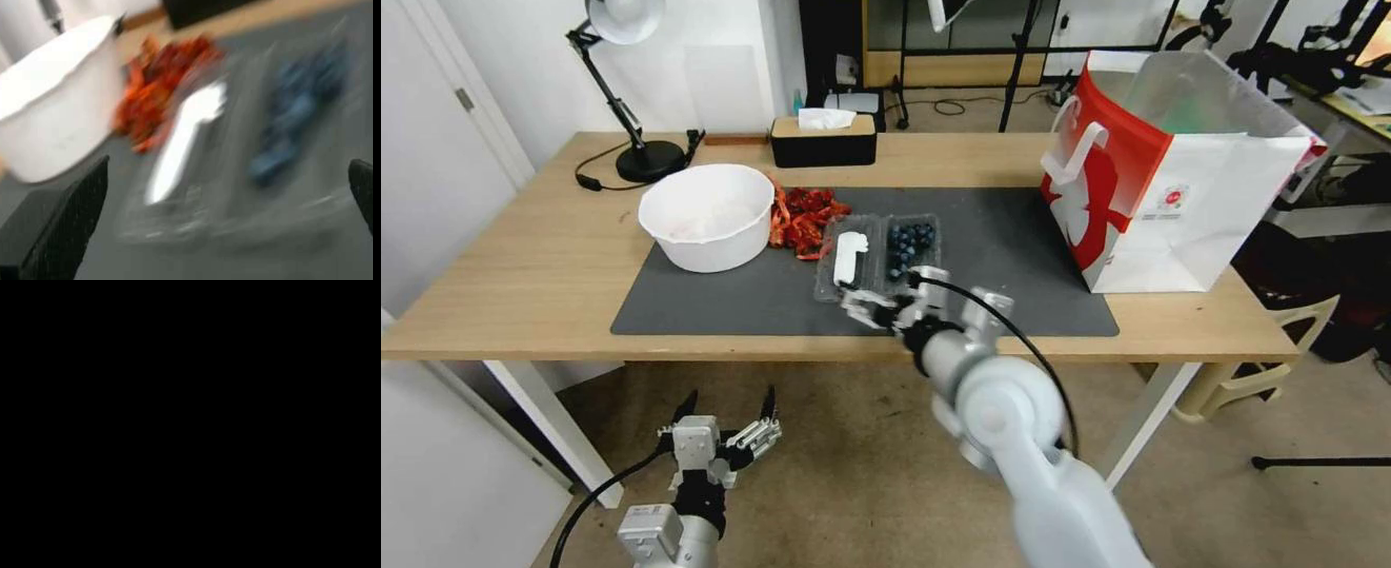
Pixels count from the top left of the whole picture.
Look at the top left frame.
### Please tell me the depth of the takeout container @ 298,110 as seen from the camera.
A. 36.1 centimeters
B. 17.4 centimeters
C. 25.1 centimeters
C

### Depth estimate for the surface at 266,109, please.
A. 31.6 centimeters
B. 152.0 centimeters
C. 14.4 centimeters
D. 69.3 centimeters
A

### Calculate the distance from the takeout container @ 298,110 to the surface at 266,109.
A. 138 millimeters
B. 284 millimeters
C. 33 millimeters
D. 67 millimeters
D

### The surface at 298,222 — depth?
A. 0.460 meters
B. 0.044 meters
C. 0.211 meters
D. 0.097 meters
C

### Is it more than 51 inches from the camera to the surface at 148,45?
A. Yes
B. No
B

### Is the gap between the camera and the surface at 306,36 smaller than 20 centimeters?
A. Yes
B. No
B

